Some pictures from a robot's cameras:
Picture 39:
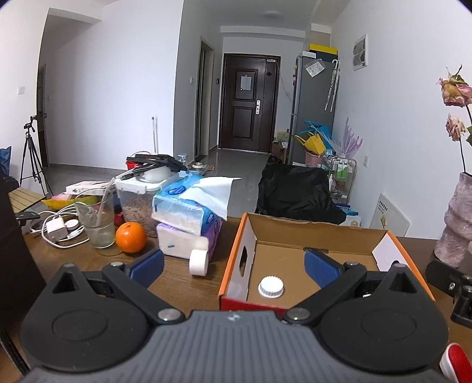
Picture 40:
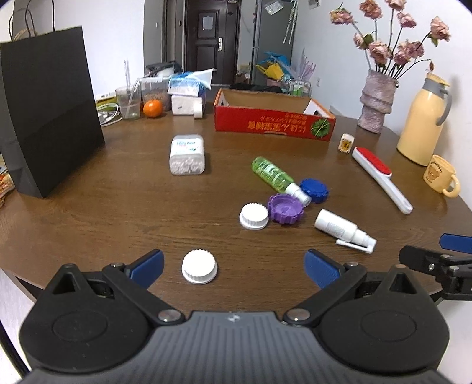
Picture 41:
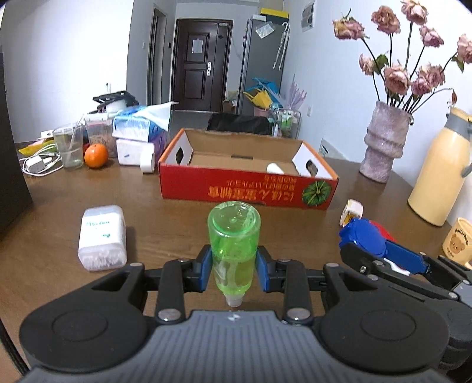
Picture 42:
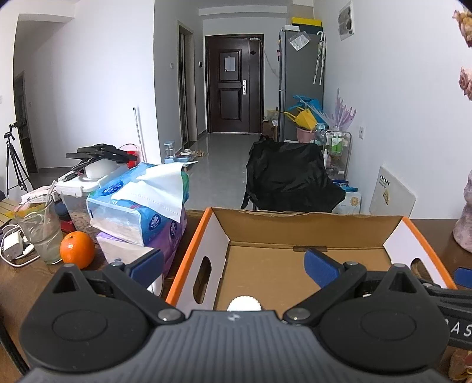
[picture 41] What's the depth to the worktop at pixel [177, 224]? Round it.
0.3 m

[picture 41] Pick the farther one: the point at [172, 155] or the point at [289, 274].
the point at [172, 155]

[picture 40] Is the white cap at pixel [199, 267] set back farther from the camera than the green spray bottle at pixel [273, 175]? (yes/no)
no

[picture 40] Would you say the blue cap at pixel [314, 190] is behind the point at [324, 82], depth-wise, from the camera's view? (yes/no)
no

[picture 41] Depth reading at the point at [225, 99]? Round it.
4.4 m

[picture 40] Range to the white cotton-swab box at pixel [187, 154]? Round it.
0.4 m

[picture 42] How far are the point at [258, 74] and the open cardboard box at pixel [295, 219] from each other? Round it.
4.4 m

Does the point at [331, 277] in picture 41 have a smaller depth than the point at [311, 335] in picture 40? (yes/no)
no

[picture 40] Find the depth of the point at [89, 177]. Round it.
0.4 m

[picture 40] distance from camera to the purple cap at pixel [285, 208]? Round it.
0.3 m

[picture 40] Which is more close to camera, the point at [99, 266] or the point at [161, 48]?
the point at [99, 266]

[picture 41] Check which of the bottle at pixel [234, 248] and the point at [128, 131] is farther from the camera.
the point at [128, 131]

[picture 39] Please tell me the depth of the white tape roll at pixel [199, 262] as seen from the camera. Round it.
0.3 m

